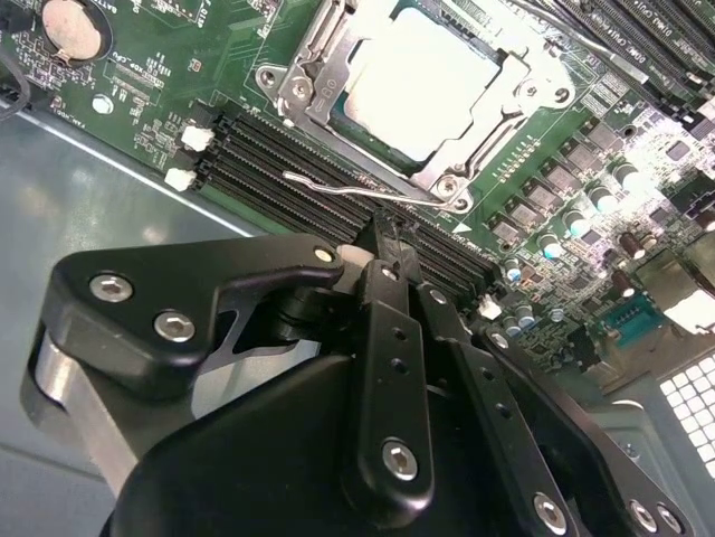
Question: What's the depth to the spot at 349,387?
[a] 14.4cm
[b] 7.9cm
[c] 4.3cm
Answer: b

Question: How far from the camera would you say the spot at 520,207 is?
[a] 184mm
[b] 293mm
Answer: a

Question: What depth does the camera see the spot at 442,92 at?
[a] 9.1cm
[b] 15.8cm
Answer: b

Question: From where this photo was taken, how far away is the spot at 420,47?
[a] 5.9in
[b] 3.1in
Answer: a

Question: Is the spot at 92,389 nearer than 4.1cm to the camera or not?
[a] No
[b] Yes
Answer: a

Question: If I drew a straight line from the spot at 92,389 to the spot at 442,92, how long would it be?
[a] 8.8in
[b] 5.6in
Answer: b

